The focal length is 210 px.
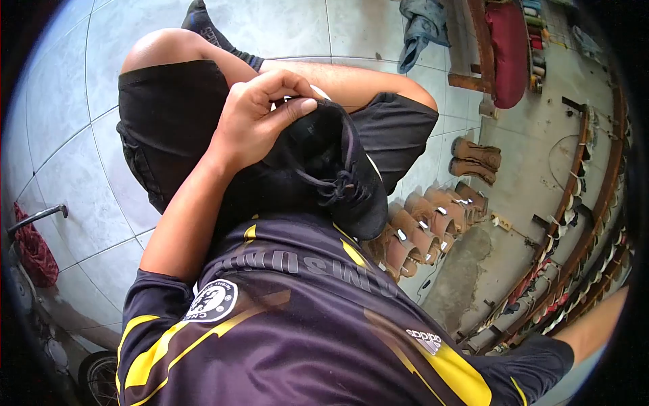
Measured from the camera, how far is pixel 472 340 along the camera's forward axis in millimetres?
1592

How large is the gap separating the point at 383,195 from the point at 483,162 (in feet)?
3.153

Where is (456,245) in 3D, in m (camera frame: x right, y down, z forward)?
(1.284, 0.467, 1.671)

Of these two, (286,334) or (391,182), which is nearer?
(286,334)

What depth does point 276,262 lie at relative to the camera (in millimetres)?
207

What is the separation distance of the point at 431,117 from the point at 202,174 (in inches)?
15.16

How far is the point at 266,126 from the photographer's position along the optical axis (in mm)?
196

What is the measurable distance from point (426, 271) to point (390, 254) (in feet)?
4.173

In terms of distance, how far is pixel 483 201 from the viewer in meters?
1.012

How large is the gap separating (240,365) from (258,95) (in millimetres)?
228

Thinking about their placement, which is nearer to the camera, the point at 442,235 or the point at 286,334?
the point at 286,334

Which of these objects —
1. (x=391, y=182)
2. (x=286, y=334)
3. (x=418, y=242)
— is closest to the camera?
(x=286, y=334)

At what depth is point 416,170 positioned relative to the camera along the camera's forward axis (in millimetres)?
819

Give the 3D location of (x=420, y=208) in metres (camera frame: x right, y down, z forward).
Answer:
(0.402, 0.046, 0.795)

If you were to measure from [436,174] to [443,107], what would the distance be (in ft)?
1.129

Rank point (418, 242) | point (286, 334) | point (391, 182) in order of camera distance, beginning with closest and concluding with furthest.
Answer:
point (286, 334)
point (391, 182)
point (418, 242)

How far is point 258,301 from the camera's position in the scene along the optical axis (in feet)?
0.490

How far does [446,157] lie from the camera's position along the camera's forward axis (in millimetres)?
954

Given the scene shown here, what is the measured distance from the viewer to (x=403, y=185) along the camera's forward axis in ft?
2.672

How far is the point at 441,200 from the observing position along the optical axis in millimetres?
869

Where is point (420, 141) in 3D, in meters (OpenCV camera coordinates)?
(0.193, -0.110, 0.370)

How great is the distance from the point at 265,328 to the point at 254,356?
25 mm
